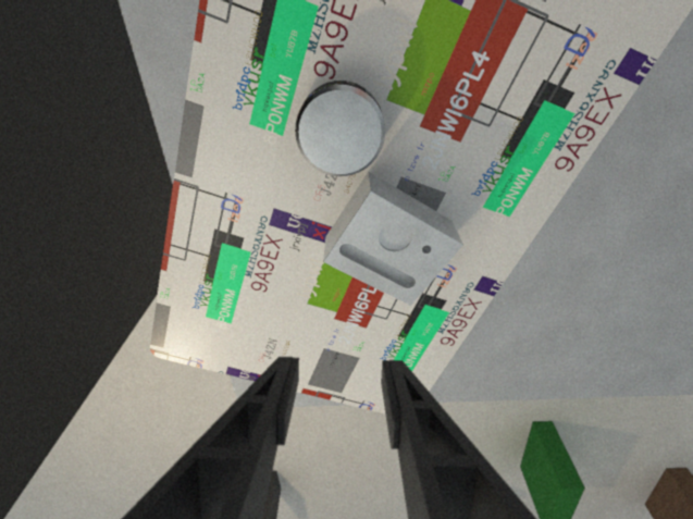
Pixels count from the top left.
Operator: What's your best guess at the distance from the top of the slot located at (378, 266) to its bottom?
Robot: 0.4 inches
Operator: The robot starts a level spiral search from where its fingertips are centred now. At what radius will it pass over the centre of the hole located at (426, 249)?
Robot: 5.3 inches
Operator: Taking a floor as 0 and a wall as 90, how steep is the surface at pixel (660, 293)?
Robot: 0°
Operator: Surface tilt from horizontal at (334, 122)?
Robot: 0°
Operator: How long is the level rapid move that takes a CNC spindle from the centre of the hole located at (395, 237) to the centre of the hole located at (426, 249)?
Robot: 1.4 inches
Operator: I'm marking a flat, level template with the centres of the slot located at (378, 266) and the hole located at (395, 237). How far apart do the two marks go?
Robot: 1.5 inches
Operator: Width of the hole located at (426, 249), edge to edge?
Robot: 0.4 inches
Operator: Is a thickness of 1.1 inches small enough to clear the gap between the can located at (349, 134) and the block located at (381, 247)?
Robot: nope
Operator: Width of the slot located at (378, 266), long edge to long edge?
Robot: 0.6 inches
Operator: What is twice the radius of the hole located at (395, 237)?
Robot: 1.3 inches
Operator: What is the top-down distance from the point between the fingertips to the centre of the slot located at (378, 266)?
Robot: 5.2 inches
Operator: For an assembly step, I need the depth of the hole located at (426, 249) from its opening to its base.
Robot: 0.3 inches
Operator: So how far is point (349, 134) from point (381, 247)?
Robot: 4.6 inches
